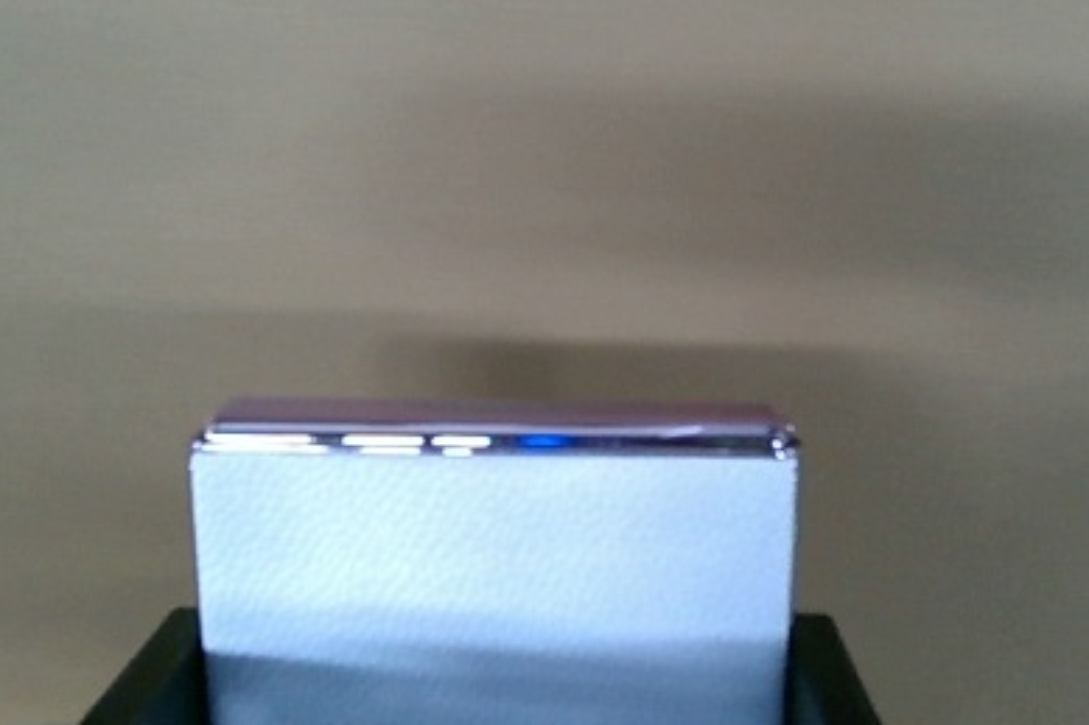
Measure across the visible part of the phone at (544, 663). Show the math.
Physical size ≈ 7.1 cm
Endpoints: (208, 663), (782, 663)
Apparent size = 782 − 208 = 574 px
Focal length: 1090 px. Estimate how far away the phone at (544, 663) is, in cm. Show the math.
Distance from the camera = focal length × physical size / apparent size = 1090 × 7.1 / 574 = 13.5 cm
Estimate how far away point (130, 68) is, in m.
0.190
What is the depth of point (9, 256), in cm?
19.9
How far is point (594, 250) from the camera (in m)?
0.195
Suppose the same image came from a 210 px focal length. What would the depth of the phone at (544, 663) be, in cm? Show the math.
Distance from the camera = focal length × physical size / apparent size = 210 × 7.1 / 574 = 2.6 cm
